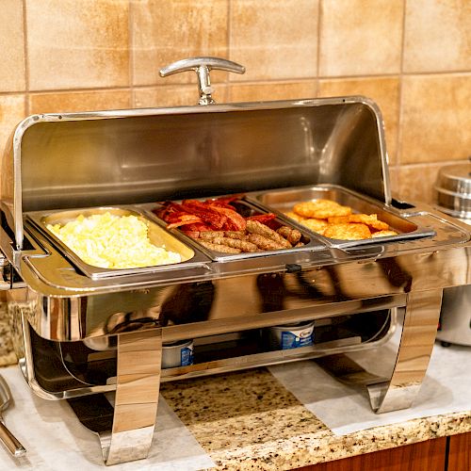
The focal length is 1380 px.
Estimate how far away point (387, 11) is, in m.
2.35
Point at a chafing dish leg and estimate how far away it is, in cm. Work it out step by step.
Pixel: (135, 397)
Edges: (123, 462), (145, 331)
Size in the image = √((145 − 123)² + (462 − 331)²) = 133 px
Actual size ≈ 17.7 cm
Depth = focal length × actual size / size in the image = 1380 × 17.7 / 133 = 183.7 cm
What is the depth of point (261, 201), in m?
2.19
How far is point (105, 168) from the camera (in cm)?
211.0
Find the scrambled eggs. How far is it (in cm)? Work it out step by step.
Pixel: (112, 241)
Edges: (47, 226), (180, 257)
Size in the image = √((180 − 47)² + (257 − 226)²) = 137 px
Actual size ≈ 19.5 cm
Depth = focal length × actual size / size in the image = 1380 × 19.5 / 137 = 196.4 cm
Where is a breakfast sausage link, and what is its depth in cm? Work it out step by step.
Pixel: (236, 244)
Edges: (213, 239), (257, 248)
Size in the image = √((257 − 213)² + (248 − 239)²) = 45 px
Actual size ≈ 6.4 cm
Depth = focal length × actual size / size in the image = 1380 × 6.4 / 45 = 196.3 cm
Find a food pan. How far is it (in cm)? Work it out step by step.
Pixel: (344, 200)
Edges: (250, 194), (434, 234)
Size in the image = √((434 − 250)² + (234 − 194)²) = 188 px
Actual size ≈ 30.3 cm
Depth = focal length × actual size / size in the image = 1380 × 30.3 / 188 = 222.4 cm
